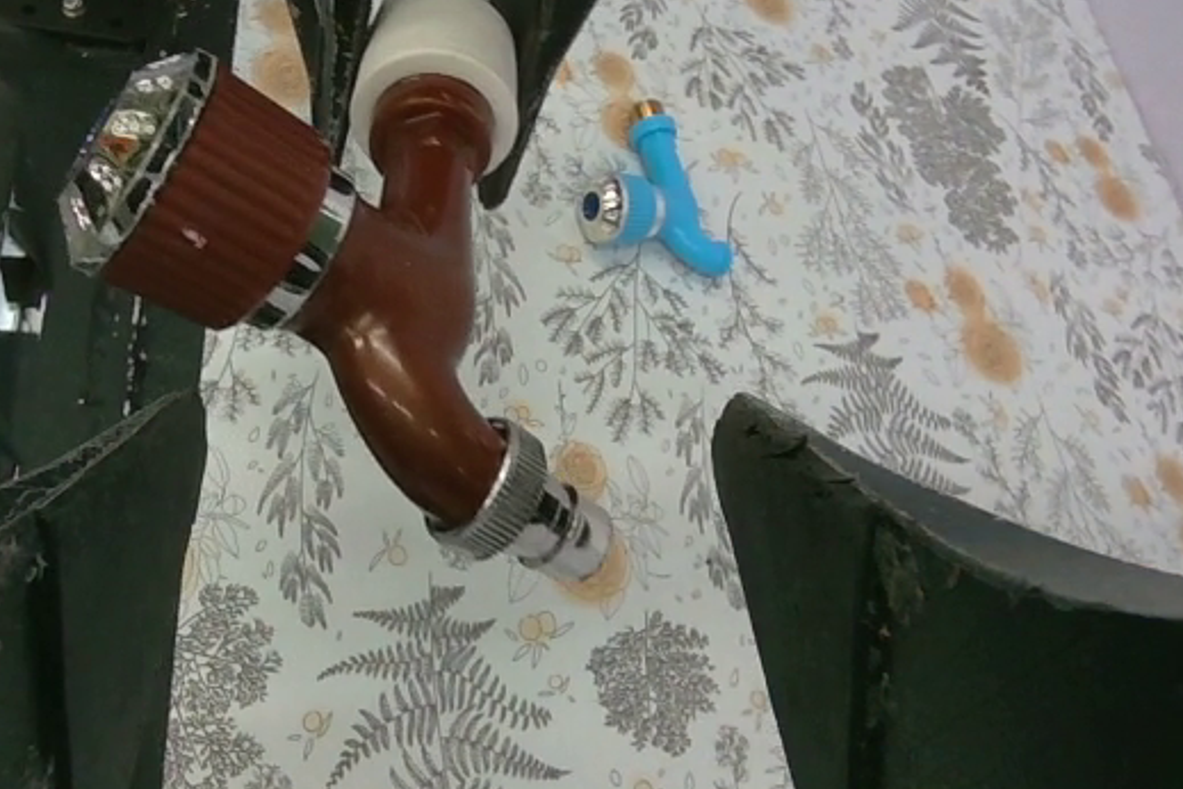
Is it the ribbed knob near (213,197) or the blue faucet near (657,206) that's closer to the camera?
ribbed knob
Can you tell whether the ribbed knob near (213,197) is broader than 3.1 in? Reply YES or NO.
NO
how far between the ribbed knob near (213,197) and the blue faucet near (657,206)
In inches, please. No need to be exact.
15
